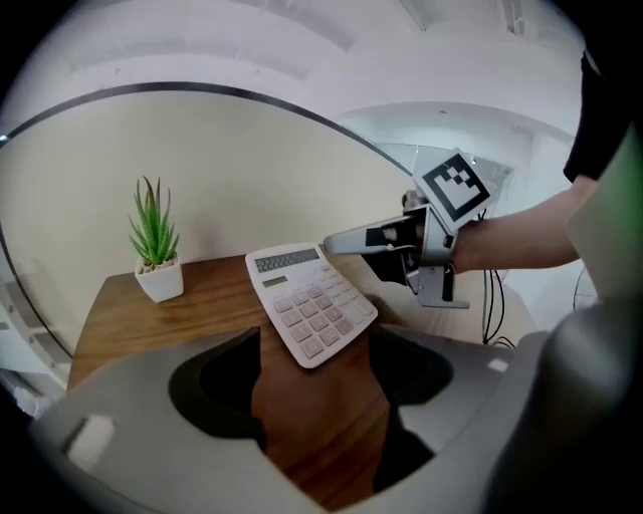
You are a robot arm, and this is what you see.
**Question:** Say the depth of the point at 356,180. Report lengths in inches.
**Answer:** 13.8 in

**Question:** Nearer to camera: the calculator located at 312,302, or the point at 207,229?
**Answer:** the calculator located at 312,302

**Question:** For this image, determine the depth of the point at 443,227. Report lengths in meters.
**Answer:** 0.114 m

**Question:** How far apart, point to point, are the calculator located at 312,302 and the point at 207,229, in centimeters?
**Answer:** 19.7 cm

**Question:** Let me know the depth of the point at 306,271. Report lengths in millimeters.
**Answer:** 200 mm

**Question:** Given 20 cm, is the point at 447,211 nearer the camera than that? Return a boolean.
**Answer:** true

